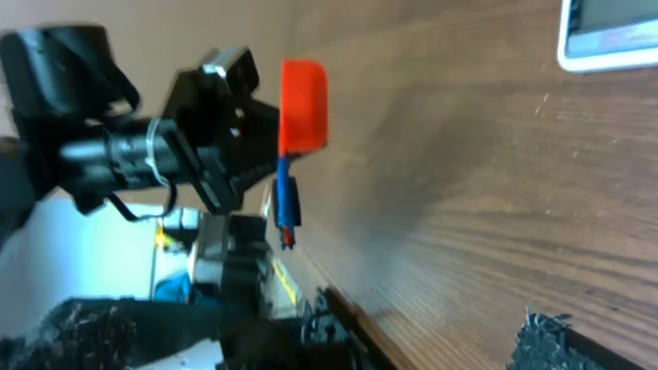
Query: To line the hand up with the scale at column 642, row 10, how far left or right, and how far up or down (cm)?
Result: Right by 16.6 cm; up by 6.8 cm.
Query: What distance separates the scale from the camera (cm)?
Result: 21.1 cm.
